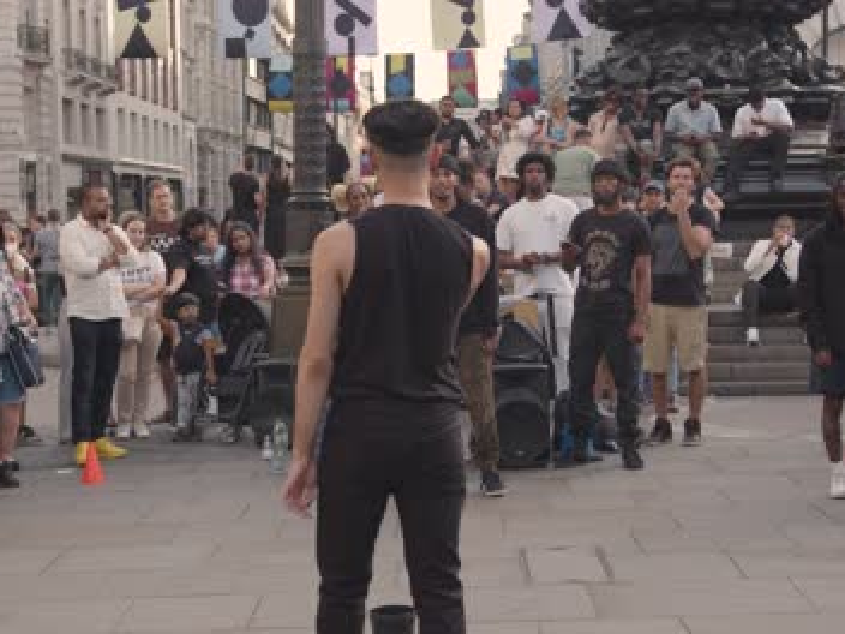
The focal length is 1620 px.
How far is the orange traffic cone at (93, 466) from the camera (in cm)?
984.4
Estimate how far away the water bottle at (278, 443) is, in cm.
1008.6
